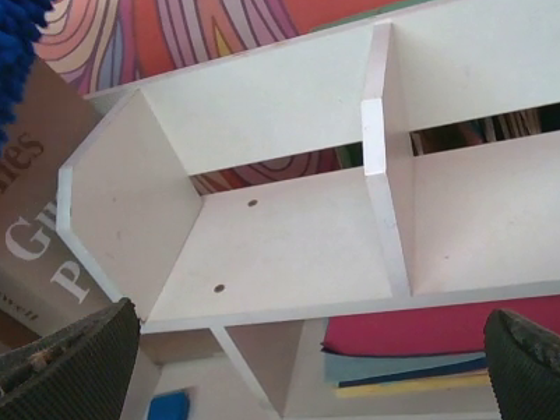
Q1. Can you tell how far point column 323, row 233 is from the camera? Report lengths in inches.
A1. 15.3

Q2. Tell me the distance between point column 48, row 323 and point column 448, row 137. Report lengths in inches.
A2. 13.7

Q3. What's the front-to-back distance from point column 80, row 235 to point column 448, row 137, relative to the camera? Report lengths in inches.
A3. 5.6

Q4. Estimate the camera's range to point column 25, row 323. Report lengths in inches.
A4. 14.5

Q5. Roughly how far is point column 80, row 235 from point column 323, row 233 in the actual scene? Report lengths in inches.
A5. 6.2

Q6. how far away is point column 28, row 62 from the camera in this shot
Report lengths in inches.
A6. 13.6

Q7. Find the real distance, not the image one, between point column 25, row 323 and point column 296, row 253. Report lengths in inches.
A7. 7.2

